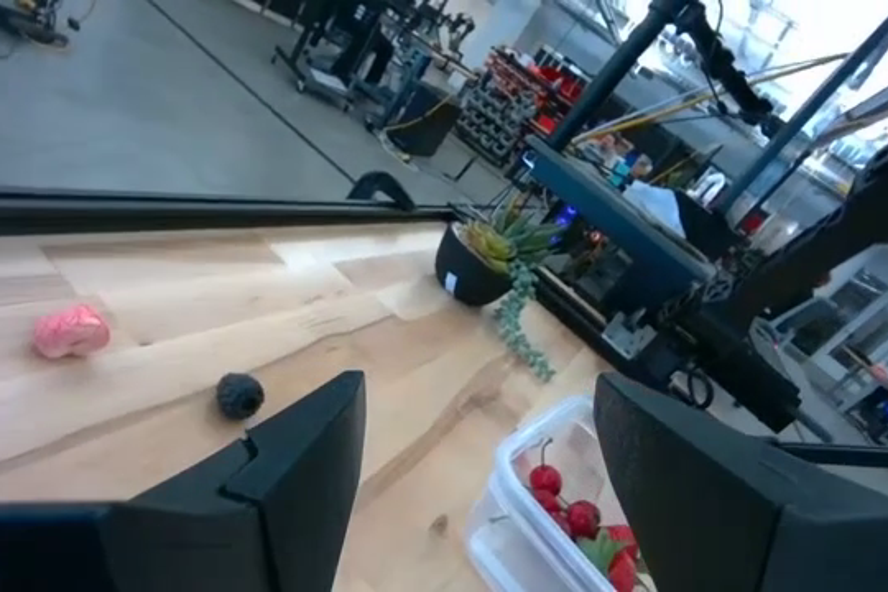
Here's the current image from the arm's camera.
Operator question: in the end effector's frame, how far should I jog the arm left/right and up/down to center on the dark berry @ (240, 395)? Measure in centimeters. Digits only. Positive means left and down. 11.2, 8.6
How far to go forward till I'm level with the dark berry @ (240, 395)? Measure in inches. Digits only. 5.8
